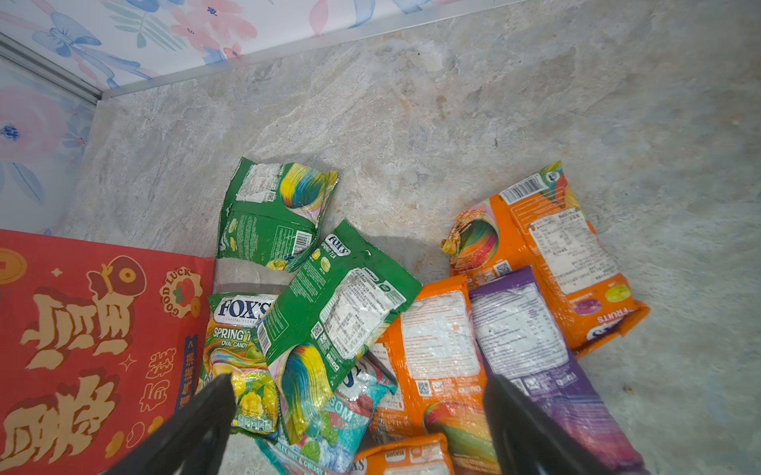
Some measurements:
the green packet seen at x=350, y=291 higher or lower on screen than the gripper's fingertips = Higher.
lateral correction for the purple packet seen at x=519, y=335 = Right.
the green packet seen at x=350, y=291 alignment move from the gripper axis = Left by 7 millimetres; down by 70 millimetres.
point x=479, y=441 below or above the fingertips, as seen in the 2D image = Below.
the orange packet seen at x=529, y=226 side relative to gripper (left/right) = Right.
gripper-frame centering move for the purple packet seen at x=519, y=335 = Right by 123 millimetres; down by 66 millimetres.
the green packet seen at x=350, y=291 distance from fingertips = 161 millimetres.
